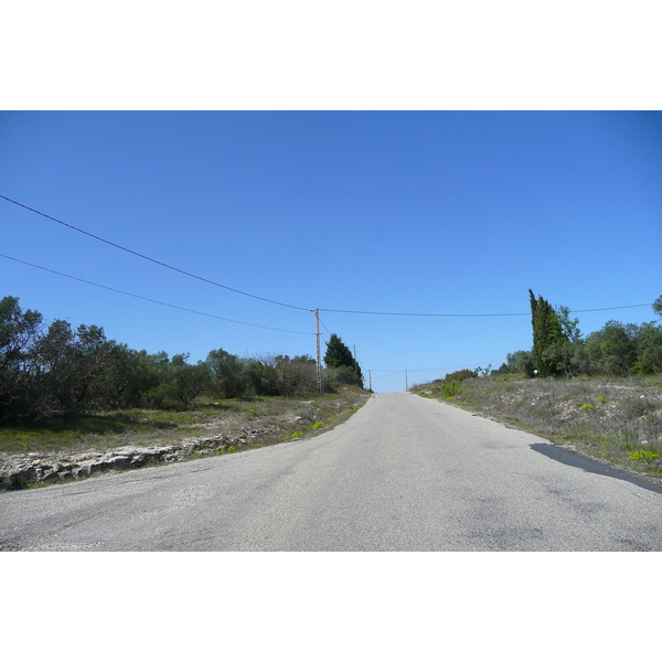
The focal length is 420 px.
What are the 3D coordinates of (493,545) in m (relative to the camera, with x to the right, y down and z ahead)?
(1.45, 1.92, 3.77)

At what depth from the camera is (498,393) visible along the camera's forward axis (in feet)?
80.1

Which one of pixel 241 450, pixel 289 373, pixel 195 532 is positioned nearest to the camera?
pixel 195 532

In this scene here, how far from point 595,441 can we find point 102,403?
21.2 m

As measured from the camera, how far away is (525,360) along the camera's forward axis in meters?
56.7

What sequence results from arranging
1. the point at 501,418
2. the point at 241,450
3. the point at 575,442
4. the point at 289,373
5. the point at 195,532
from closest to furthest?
the point at 195,532 → the point at 575,442 → the point at 241,450 → the point at 501,418 → the point at 289,373

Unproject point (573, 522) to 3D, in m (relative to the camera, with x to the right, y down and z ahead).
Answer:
(2.45, 1.94, 4.27)

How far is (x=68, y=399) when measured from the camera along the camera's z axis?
1677 centimetres

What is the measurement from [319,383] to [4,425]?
84.7 ft

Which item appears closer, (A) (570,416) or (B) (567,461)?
(B) (567,461)

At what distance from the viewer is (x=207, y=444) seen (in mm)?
12453

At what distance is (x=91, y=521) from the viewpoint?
5141 millimetres

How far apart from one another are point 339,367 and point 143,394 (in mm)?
48861

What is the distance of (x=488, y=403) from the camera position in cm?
2294

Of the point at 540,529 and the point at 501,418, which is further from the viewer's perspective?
the point at 501,418

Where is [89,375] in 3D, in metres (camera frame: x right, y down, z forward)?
(-9.63, 1.79, 16.88)

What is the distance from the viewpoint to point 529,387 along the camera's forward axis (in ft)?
72.3

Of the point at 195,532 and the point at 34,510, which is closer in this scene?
the point at 195,532

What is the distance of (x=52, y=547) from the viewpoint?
439 cm

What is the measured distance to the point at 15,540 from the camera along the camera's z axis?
468 cm

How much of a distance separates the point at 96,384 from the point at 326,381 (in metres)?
35.5

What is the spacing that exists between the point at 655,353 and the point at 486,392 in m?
12.5

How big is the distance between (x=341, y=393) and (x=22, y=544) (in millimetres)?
47297
